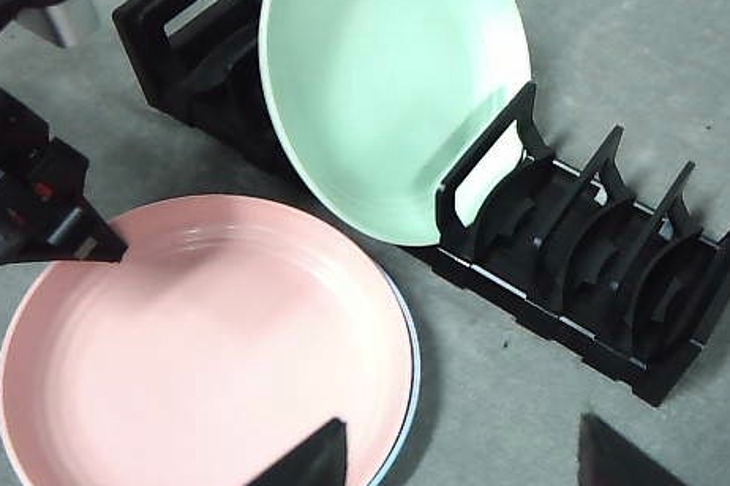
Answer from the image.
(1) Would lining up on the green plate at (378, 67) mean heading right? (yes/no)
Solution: no
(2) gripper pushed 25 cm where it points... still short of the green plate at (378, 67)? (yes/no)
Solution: yes
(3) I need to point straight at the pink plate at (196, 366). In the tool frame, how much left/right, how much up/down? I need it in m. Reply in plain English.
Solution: Aligning the claw with the pink plate at (196, 366) in the gripper frame takes 0.149 m left and 0.125 m down.
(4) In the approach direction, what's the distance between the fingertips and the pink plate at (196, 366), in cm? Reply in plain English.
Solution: The forward offset of the pink plate at (196, 366) from the gripper's fingertips along the gripper's axis is 25.1 cm.
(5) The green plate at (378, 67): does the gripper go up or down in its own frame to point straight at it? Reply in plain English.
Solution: In the gripper frame, the vertical direction toward the green plate at (378, 67) is up.
